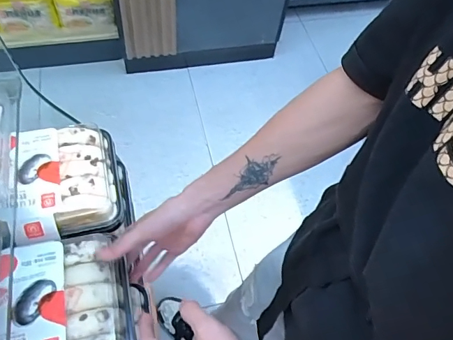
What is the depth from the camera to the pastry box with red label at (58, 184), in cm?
55.2
